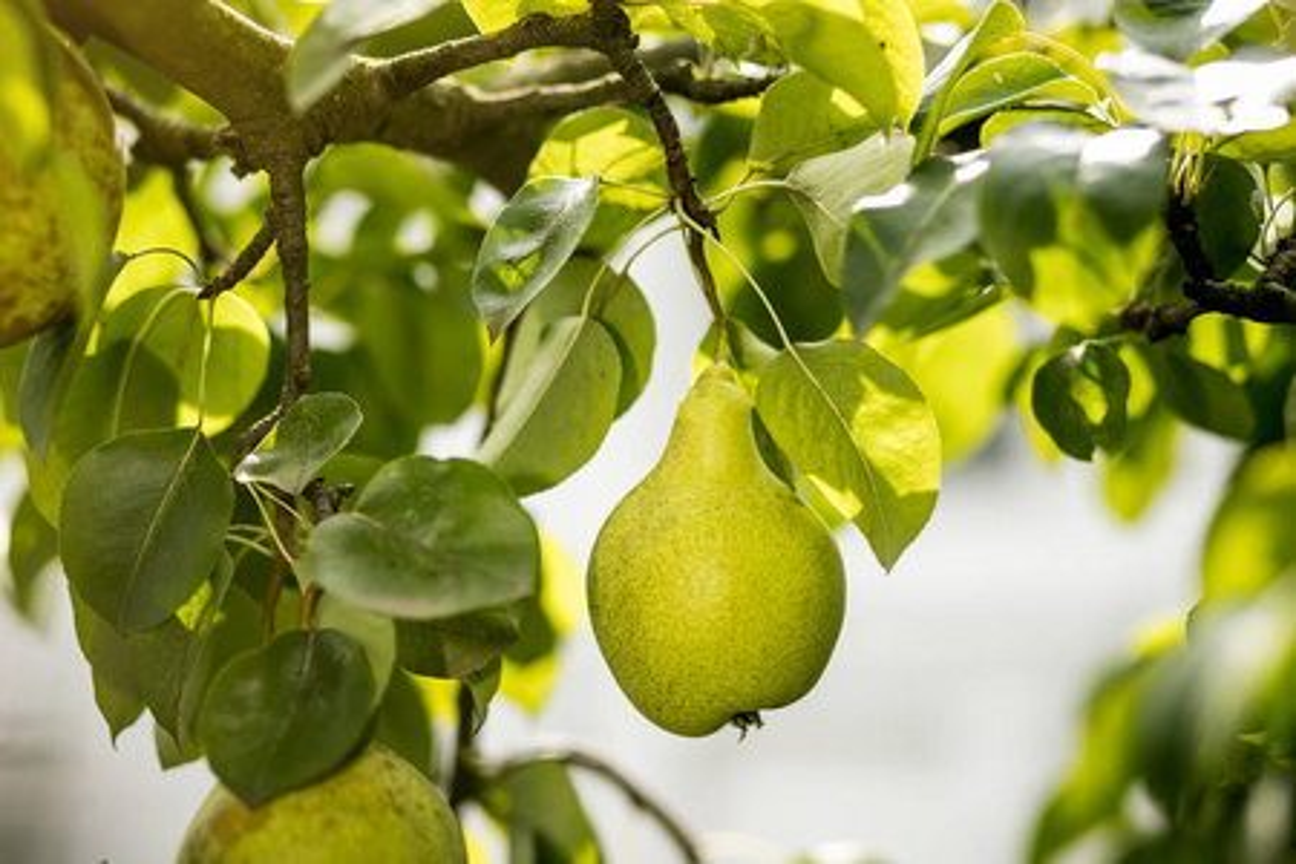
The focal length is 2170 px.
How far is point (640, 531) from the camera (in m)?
0.658
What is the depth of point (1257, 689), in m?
0.457
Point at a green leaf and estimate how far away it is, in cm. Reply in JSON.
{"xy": [427, 542], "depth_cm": 57.2}
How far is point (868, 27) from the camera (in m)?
0.594
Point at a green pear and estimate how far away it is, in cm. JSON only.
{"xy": [715, 577], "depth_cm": 63.7}
